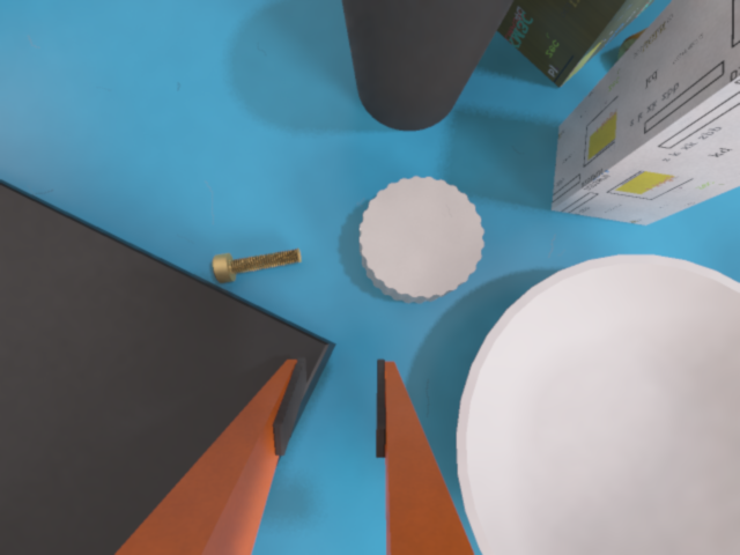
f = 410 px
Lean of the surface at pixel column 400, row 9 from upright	5 deg
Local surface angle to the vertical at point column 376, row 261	89 deg
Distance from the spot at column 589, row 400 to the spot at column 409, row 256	8.9 cm
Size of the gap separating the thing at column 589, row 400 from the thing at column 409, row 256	1.9 cm
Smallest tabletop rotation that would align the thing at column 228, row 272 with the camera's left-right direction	10 deg
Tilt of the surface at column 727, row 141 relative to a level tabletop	90 deg
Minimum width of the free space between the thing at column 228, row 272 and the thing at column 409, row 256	2.4 cm
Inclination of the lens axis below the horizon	81 deg
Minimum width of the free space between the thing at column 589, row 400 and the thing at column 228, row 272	7.5 cm
